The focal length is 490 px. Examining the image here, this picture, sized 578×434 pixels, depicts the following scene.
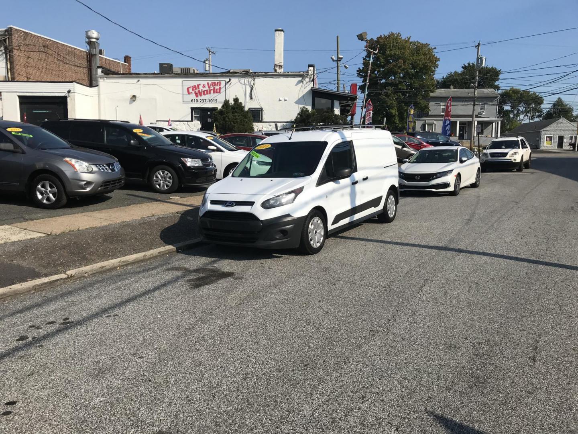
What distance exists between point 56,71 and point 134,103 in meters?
7.37

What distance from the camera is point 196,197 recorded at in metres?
12.5

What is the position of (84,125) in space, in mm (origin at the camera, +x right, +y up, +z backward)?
(-5458, 2443, -13023)

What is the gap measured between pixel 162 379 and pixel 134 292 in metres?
2.35

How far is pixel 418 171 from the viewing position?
15125mm

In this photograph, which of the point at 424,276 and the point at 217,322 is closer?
the point at 217,322

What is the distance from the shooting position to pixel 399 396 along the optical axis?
3.50 meters

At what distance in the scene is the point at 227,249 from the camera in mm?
8172

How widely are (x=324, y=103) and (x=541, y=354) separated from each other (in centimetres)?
3389

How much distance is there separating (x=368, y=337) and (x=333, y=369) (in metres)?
0.75

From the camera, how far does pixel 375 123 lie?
65062mm

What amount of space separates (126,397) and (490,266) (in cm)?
539

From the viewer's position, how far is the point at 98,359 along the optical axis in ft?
13.5

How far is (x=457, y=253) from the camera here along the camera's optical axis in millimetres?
7750

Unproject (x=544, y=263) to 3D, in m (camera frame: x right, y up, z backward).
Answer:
(3.75, -0.68, -7.16)

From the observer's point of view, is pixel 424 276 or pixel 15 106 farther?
pixel 15 106

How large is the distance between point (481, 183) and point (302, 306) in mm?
15918

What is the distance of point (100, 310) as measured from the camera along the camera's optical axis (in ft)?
17.2

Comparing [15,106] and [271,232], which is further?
[15,106]

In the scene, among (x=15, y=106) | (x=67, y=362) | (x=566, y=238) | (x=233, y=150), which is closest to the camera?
(x=67, y=362)

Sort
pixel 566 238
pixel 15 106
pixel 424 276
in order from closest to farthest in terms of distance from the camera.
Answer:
pixel 424 276 < pixel 566 238 < pixel 15 106

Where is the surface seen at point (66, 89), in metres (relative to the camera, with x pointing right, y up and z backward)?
(-14.06, 8.05, -30.89)

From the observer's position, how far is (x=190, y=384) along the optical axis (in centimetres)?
367
